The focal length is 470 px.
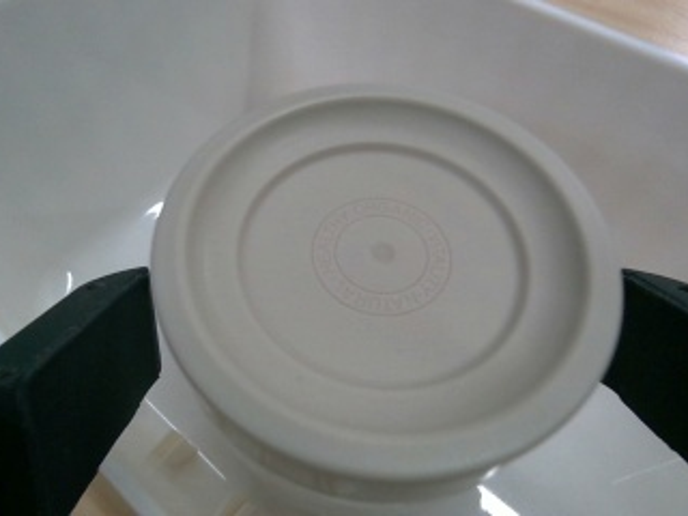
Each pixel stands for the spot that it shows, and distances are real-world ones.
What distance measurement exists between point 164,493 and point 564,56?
0.551 feet

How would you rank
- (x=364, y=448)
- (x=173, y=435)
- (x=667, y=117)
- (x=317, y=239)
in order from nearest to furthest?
1. (x=364, y=448)
2. (x=317, y=239)
3. (x=667, y=117)
4. (x=173, y=435)

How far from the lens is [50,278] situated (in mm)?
168

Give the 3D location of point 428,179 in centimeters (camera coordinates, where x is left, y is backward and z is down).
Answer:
(-1.7, -9.5, -1.6)

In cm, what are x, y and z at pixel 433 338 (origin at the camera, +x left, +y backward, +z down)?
(-1.5, -7.7, 1.3)

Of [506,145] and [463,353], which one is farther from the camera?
[506,145]

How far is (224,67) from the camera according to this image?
19.1 centimetres

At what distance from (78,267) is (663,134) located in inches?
7.62

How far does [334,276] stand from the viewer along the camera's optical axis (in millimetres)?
83

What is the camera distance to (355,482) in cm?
6.5

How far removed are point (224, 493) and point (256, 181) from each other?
98 mm

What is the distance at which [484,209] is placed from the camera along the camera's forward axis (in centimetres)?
9.1

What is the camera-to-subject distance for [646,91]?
117 millimetres

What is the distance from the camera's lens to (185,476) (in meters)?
0.140

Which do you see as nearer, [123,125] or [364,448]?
[364,448]

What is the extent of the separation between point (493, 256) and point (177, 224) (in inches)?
2.24

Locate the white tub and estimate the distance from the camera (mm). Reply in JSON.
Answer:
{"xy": [74, 130], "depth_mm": 150}

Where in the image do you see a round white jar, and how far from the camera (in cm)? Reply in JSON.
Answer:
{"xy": [383, 252], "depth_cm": 8.6}

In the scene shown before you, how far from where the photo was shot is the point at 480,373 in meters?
0.073
